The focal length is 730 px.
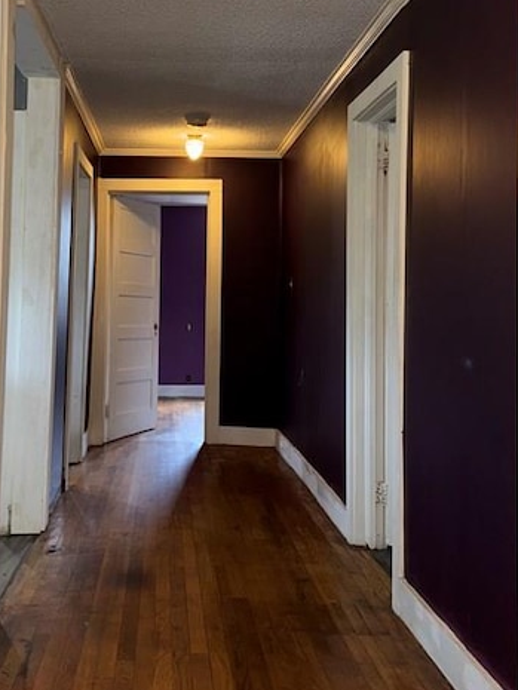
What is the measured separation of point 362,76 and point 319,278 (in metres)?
1.28

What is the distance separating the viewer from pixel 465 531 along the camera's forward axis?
7.27ft

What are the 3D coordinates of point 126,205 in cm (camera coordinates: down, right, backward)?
(-112, -106, -570)

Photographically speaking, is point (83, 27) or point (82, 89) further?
point (82, 89)

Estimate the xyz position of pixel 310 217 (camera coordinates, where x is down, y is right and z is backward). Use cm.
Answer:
(-80, 32, -451)

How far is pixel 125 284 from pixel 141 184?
80cm

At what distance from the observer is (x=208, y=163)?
223 inches

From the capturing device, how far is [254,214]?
5.71 m

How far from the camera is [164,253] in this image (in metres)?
9.30

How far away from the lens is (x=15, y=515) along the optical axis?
3.42m

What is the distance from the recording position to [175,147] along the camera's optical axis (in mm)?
5412

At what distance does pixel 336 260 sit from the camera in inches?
151

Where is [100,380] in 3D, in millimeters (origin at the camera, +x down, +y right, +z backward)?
(264, -1215, -5519)

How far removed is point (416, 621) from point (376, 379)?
3.71ft

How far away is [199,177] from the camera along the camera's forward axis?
5631 millimetres

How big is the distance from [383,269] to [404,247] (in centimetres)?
74

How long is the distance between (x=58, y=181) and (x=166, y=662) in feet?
7.14

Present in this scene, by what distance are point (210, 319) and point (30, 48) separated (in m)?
3.10

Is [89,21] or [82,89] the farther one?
[82,89]

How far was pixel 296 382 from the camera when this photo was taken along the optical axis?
5.06 meters

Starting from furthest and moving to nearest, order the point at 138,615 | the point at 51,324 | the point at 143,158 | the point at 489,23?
the point at 143,158
the point at 51,324
the point at 138,615
the point at 489,23

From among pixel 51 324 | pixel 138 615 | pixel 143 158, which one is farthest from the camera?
pixel 143 158

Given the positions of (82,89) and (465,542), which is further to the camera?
(82,89)
